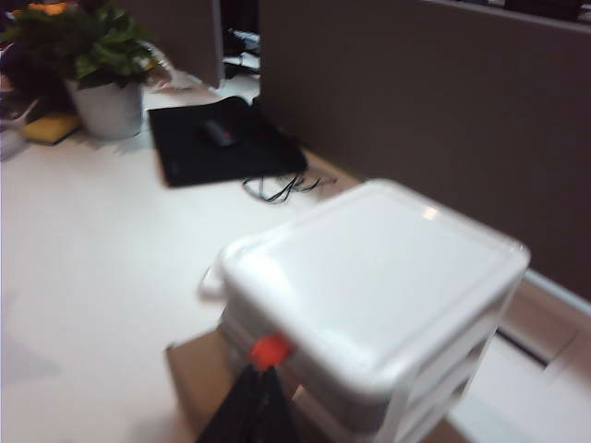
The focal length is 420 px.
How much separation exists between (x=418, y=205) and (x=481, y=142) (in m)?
0.317

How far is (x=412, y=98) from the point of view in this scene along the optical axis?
2.096 feet

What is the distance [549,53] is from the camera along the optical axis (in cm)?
47.2

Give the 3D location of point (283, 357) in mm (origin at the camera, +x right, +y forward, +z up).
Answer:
(-9, 227, -74)

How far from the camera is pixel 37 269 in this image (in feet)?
1.910

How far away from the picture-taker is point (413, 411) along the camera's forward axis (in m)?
0.252

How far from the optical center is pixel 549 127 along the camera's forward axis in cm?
50.1

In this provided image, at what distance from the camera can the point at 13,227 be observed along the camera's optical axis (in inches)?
25.76

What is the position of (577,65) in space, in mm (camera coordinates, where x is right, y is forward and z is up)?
(299, 454, 168)

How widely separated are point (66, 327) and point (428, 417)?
16.82 inches

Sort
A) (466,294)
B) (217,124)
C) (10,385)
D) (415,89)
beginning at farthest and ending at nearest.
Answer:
(217,124)
(415,89)
(10,385)
(466,294)

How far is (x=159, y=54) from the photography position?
113.4cm

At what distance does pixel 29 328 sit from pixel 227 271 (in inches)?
15.26

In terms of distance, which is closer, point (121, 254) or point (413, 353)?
point (413, 353)

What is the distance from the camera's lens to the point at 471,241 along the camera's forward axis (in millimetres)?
285

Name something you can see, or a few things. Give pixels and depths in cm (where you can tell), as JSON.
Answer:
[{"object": "brown box", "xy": [199, 374], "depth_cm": 36.5}, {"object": "potted plant", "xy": [93, 55], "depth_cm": 75.5}, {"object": "drawer", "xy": [379, 295], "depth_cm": 24.0}, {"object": "table", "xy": [84, 240], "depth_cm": 63.9}, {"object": "cable", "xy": [282, 187]}, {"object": "black mat", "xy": [199, 161], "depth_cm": 80.9}]

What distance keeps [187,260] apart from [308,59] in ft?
1.435

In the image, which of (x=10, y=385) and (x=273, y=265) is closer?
(x=273, y=265)
